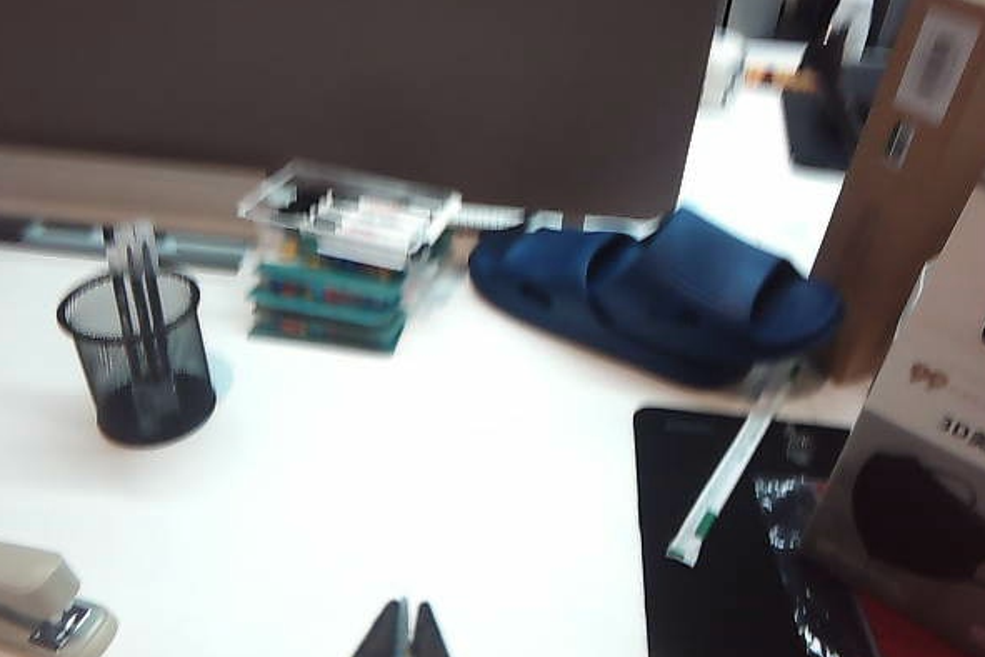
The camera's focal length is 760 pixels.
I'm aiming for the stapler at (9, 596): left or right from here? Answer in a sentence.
The side of the gripper that the stapler at (9, 596) is on is the left.
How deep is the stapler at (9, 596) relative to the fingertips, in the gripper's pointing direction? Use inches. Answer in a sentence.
Along where the gripper points, the separation between its tips and the stapler at (9, 596) is 7.6 inches.
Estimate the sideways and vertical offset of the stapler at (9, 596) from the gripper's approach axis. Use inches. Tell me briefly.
The gripper should go 9.3 inches left and 9.4 inches down.
